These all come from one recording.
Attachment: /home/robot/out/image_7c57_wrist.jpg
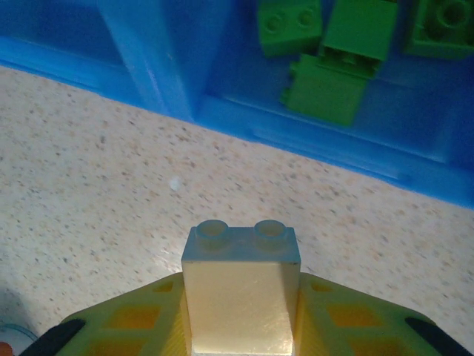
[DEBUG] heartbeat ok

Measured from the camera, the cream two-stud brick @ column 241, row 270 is 7.9 cm away.
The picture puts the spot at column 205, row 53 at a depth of 12.7 cm.
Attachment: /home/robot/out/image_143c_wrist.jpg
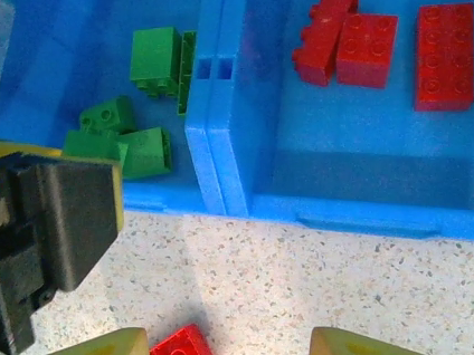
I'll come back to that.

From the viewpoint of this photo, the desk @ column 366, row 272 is 28.3 cm away.
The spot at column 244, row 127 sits 22.8 cm from the camera.
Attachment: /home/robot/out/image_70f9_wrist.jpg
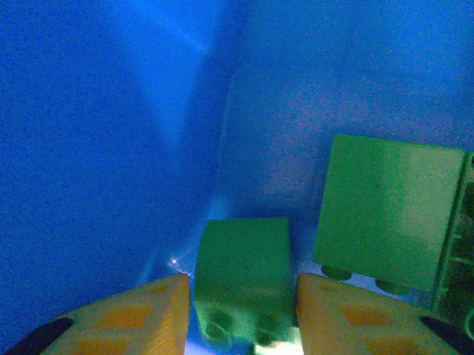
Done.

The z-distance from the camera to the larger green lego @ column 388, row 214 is 7.6 cm.
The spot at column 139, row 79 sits 7.2 cm from the camera.
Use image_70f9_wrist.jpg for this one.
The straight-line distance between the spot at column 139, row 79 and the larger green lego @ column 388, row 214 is 7.4 cm.
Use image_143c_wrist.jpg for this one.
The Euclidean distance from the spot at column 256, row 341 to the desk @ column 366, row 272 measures 8.6 cm.
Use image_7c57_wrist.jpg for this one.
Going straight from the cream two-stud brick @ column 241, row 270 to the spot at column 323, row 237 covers 12.5 cm.
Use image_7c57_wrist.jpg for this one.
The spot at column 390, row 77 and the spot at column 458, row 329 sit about 16.3 cm from each other.
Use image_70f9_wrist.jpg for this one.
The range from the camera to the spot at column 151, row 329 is 6.0 cm.
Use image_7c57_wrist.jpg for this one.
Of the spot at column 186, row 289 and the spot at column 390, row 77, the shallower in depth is the spot at column 186, row 289.
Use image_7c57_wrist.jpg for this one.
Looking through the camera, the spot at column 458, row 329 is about 18.2 cm away.
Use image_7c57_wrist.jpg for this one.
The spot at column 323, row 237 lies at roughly 19.1 cm from the camera.
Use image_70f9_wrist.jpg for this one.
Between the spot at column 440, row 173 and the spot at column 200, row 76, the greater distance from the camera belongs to the spot at column 200, row 76.
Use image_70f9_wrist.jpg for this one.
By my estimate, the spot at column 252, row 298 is 8.3 cm from the camera.
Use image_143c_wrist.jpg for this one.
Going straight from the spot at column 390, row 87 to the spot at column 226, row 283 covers 17.4 cm.
